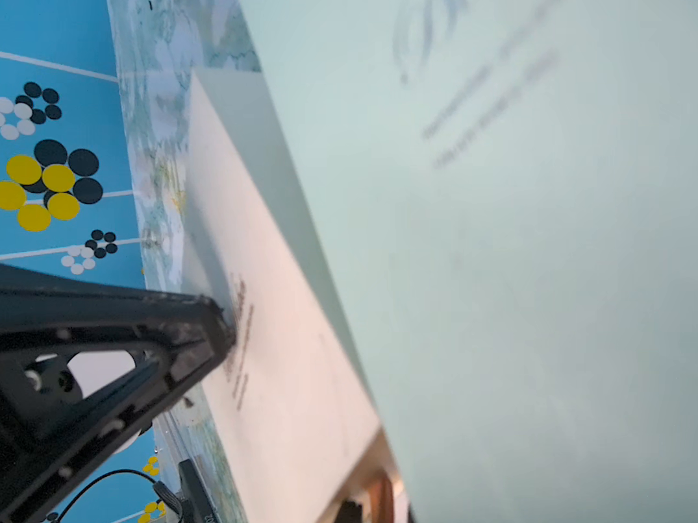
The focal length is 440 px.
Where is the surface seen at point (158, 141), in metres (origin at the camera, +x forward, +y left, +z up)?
(0.317, 0.132, 0.078)

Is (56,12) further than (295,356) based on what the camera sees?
Yes

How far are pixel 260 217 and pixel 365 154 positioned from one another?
0.04 m

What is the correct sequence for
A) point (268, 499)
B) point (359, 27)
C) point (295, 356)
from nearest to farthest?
point (359, 27) → point (295, 356) → point (268, 499)

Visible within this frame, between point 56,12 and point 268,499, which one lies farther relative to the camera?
point 56,12

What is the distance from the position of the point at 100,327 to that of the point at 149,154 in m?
0.28

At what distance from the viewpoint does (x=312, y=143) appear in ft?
0.22

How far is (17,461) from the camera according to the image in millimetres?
117

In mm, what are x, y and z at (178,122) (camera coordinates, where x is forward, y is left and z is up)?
(265, 99, 76)

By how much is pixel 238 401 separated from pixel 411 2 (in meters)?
0.10

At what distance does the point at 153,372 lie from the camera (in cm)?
11.4

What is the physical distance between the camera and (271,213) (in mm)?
84

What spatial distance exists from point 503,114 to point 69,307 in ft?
0.35

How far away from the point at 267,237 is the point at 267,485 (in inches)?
2.26

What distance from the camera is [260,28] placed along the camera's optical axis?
0.07m

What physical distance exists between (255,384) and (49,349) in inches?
1.89

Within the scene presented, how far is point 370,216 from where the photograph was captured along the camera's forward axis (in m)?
0.06

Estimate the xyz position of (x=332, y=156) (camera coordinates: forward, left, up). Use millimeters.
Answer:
(62, 2, 14)

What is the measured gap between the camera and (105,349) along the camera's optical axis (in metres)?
0.11

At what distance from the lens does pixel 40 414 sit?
12.5cm

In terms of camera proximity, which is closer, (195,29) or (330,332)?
(330,332)

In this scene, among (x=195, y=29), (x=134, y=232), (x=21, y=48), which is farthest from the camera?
(x=134, y=232)

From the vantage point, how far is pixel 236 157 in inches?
3.69
